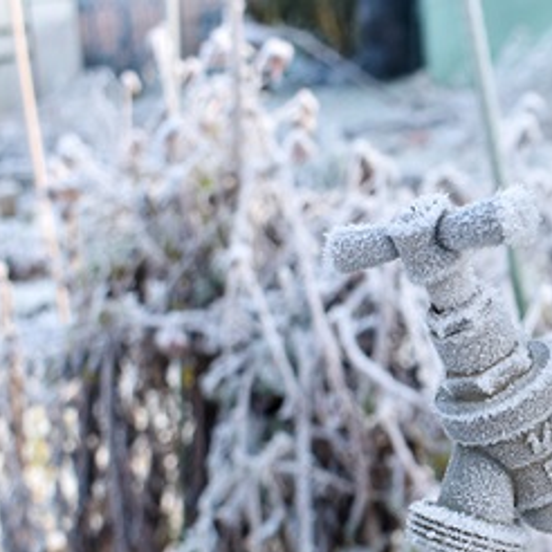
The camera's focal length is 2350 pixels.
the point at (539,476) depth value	505 millimetres
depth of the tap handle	472 millimetres
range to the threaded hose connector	493 millimetres
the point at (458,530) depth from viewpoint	493 millimetres
